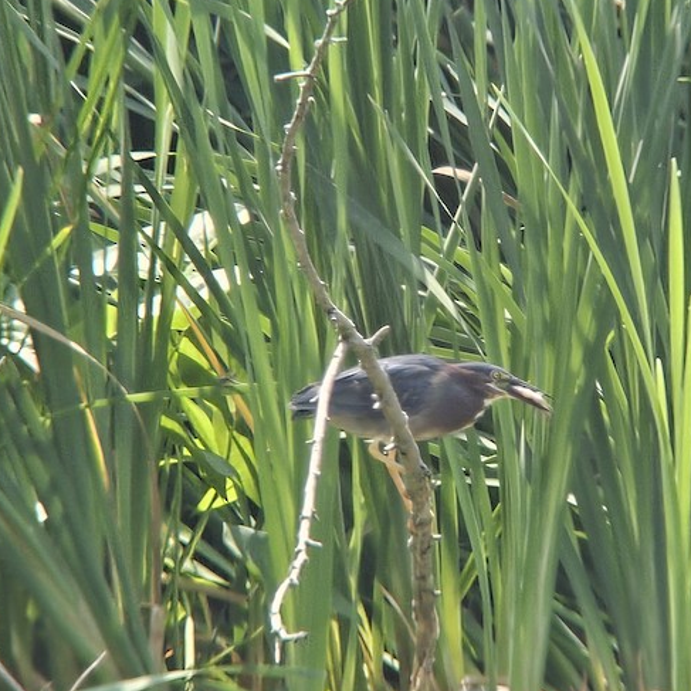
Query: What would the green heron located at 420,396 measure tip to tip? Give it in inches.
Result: 14.4 in
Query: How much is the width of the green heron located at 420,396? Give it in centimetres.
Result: 12.0 cm
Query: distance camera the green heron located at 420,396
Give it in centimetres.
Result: 348.5 cm
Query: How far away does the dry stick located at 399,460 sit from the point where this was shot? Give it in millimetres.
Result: 3582 mm
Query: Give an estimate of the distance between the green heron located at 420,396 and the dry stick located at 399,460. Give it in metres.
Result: 0.144 m
